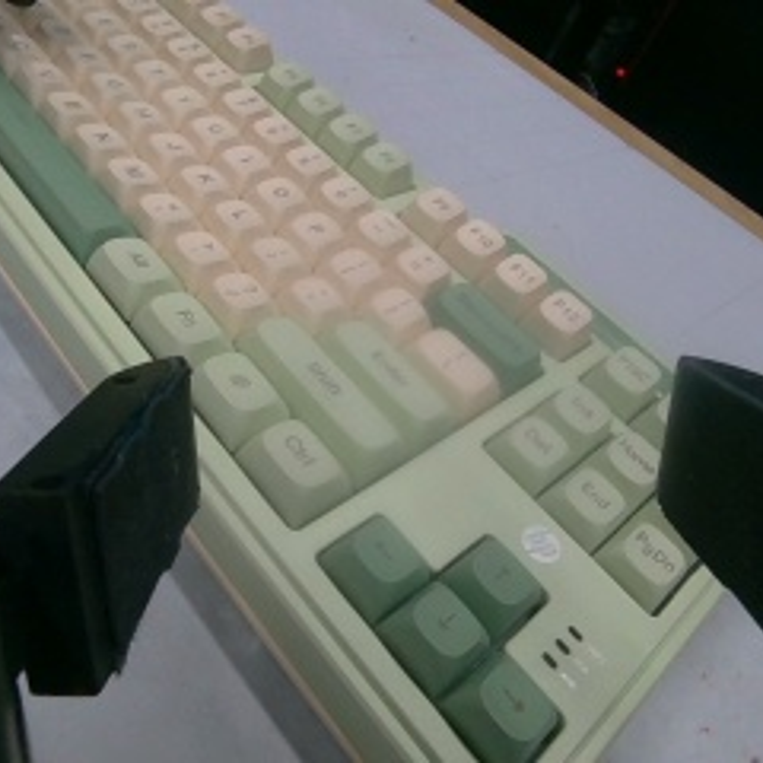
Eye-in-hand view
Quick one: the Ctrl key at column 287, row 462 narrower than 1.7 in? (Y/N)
Y.

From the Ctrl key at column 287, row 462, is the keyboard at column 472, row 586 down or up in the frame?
Down.

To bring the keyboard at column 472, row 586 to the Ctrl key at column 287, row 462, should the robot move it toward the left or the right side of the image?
Left.

